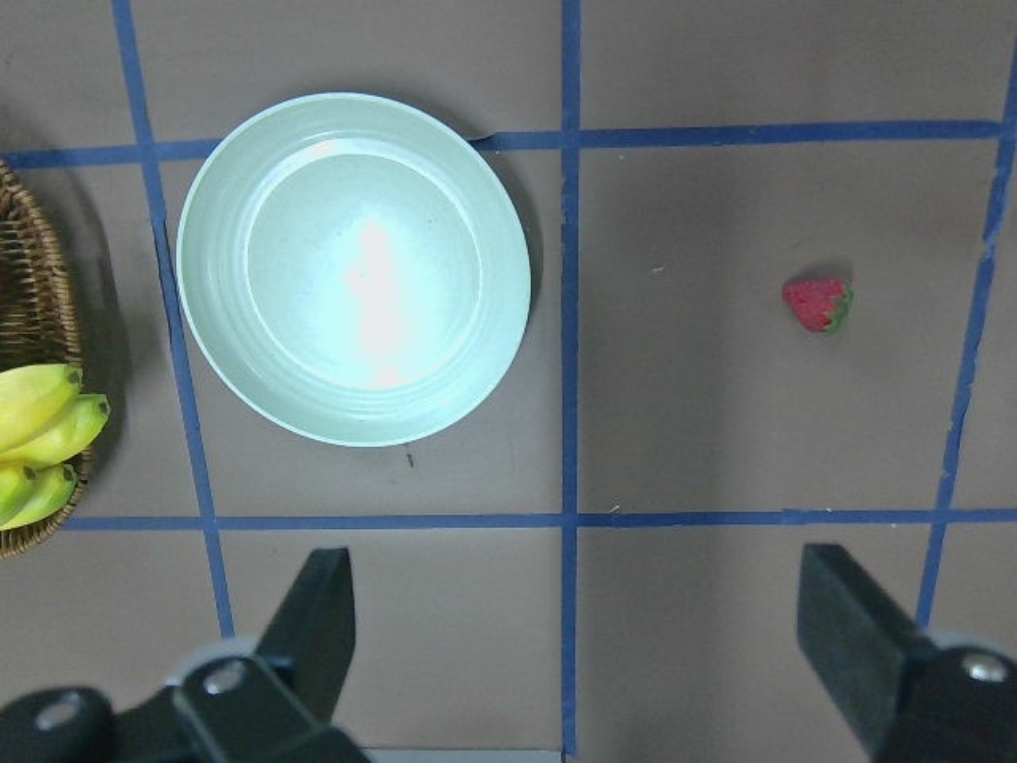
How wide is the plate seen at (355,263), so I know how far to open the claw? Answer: 0.195 m
